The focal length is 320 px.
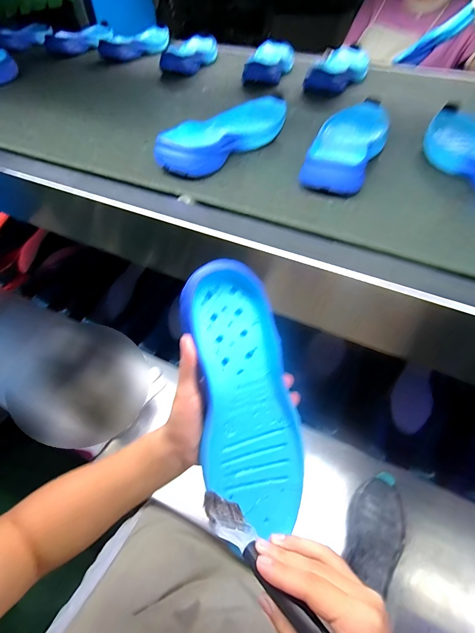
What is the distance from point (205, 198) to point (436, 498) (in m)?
0.622

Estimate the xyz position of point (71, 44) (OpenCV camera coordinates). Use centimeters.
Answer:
(-42.5, -69.6, 81.2)

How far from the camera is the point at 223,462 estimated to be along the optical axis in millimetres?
291

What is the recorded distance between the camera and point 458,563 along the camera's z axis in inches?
19.49

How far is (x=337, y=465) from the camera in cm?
59.4

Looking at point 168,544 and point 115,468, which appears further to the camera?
point 168,544

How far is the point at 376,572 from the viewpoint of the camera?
47.0 centimetres

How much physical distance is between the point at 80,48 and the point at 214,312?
94.2cm

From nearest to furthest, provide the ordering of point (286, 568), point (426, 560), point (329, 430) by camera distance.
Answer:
point (286, 568)
point (426, 560)
point (329, 430)

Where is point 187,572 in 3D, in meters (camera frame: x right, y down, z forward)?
(-0.075, 0.385, 0.477)

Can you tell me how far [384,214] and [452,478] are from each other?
0.554 metres

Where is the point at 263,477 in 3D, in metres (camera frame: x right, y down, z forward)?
(0.024, 0.150, 0.297)

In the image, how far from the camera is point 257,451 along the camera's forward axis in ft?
0.980

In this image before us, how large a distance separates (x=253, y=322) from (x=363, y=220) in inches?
7.81

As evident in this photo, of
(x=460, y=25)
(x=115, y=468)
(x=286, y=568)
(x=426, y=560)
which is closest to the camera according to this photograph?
(x=286, y=568)

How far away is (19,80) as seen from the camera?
0.680 m

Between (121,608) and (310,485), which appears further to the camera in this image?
(310,485)

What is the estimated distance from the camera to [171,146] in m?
0.397

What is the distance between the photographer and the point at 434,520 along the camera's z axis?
53.2 centimetres

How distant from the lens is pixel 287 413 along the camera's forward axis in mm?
301

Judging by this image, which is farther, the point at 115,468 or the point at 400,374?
the point at 400,374

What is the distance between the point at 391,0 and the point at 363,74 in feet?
1.776

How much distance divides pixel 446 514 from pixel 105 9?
158.6 cm
